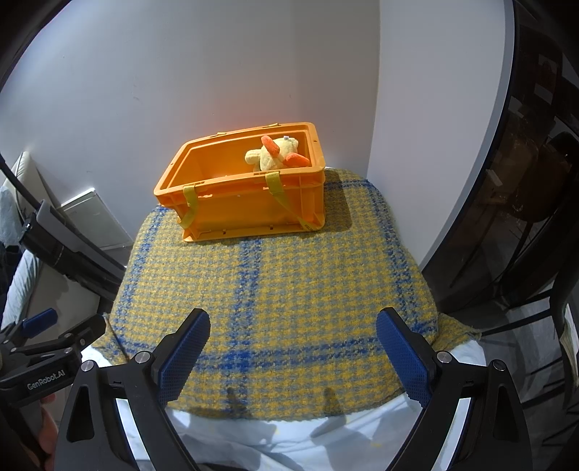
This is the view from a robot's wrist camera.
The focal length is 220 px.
<question>Which one is more in the foreground, pixel (174, 191) or pixel (254, 392)?</question>
<answer>Pixel (254, 392).</answer>
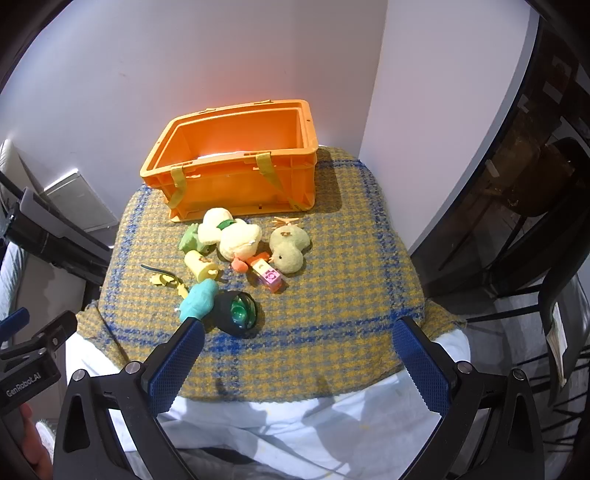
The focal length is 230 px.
<question>Which one is more in the foreground, pixel (181, 361) or pixel (272, 351)?</question>
<answer>Pixel (181, 361).</answer>
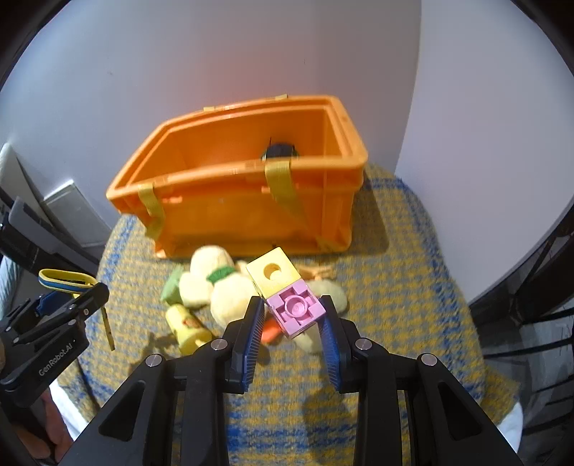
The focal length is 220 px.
<question>Which one is more in the foreground, pixel (224, 365) or pixel (117, 364)?</question>
<answer>Pixel (224, 365).</answer>
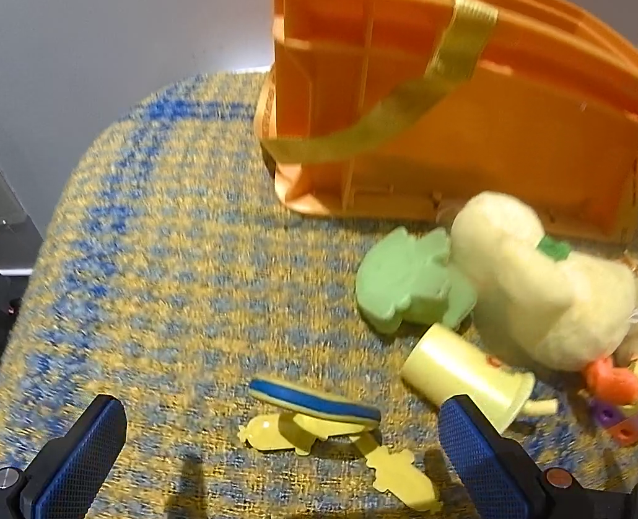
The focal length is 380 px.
<question>Which one is more in the foreground, pixel (433, 127) or pixel (25, 144)?</question>
<answer>Pixel (433, 127).</answer>
